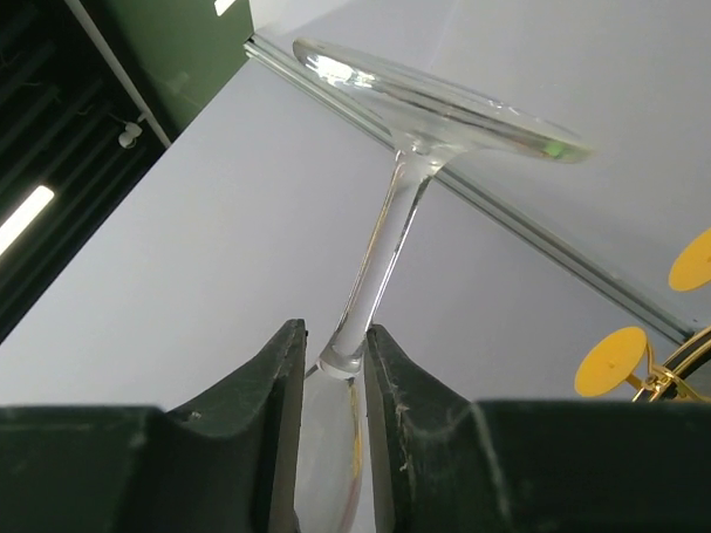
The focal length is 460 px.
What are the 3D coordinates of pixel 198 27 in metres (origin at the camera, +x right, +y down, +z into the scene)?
(-0.501, -0.762, 1.458)

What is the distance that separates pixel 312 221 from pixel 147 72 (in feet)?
5.515

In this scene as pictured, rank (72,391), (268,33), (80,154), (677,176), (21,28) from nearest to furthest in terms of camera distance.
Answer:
(677,176)
(72,391)
(268,33)
(21,28)
(80,154)

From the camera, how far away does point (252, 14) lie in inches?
32.54

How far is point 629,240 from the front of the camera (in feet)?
2.310

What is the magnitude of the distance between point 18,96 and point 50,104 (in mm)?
130

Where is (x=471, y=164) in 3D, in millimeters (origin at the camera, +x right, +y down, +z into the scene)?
(198, -174, 795)

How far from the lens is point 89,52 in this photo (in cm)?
194.7

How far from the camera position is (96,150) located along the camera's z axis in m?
2.311

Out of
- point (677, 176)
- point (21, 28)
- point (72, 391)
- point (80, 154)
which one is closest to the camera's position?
point (677, 176)

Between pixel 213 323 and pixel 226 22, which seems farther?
pixel 226 22

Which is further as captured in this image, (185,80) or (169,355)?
(185,80)

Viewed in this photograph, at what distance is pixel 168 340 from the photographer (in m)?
0.762

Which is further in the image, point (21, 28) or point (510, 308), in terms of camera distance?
point (21, 28)

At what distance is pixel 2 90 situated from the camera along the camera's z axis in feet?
5.804

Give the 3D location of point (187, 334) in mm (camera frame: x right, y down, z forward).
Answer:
(-283, 115, 767)

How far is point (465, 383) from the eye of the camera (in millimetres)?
783

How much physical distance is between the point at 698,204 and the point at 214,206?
713mm

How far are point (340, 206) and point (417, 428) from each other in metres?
0.781

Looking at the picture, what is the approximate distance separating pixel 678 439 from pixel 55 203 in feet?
8.996

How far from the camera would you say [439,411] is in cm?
7.6

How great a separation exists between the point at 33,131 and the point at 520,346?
2228mm

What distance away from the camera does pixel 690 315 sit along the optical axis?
76.6 centimetres
